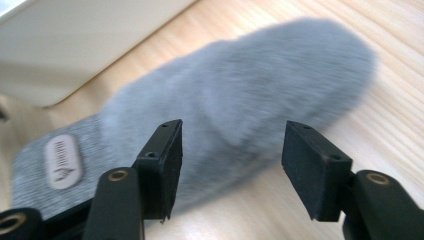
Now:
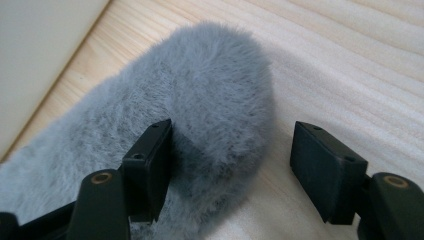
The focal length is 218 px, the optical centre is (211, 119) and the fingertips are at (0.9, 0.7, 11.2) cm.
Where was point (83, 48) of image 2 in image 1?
[180, 17]
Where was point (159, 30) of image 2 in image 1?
[251, 21]
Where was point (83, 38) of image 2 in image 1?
[181, 10]
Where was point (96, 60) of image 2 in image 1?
[191, 29]
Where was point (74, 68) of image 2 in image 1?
[169, 29]
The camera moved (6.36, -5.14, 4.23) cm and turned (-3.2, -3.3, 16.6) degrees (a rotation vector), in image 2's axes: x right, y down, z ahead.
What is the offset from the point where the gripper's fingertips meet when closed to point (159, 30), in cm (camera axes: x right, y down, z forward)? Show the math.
Match in image 1: (251, 21)
Lens distortion: small
Without the rotation = (251, 21) rotated by (3.2, 3.3, -16.6) degrees = (233, -4)
Parallax in x = 233 - 159 = 74 px
Pixels from centre = 233 - 211 = 22 px
Depth = (focal length × move right - pixels from centre × move ahead) / parallax = (218 × 6.36 - 22 × 4.23) / 74 = (1386.48 - 93.06) / 74 = 1293.42 / 74 = 17.5 cm
Right of the camera = (x - centre x) × depth / focal length = (159 - 211) × 17.5 / 218 = -4.2 cm
Down from the camera = (y - centre y) × depth / focal length = (30 - 119) × 17.5 / 218 = -7.1 cm
From the fingertips = (right, down, depth) - fingertips = (-4.2, -7.1, 17.5) - (0.9, 0.7, 11.2) = (-5.1, -7.8, 6.3) cm
Between the fingers? no
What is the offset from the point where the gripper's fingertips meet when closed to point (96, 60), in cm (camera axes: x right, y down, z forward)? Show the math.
Match in image 1: (191, 29)
Lens distortion: small
Without the rotation = (191, 29) rotated by (3.2, 3.3, -16.6) degrees = (176, 23)
Parallax in x = 176 - 96 = 80 px
Pixels from centre = 176 - 211 = -35 px
Depth = (focal length × move right - pixels from centre × move ahead) / parallax = (218 × 6.36 - (-35) × 4.23) / 80 = (1386.48 - (-148.05)) / 80 = 1534.53 / 80 = 19.2 cm
Right of the camera = (x - centre x) × depth / focal length = (96 - 211) × 19.2 / 218 = -10.1 cm
Down from the camera = (y - centre y) × depth / focal length = (60 - 119) × 19.2 / 218 = -5.2 cm
From the fingertips = (right, down, depth) - fingertips = (-10.1, -5.2, 19.2) - (0.9, 0.7, 11.2) = (-11.0, -5.9, 8.0) cm
Between the fingers? no
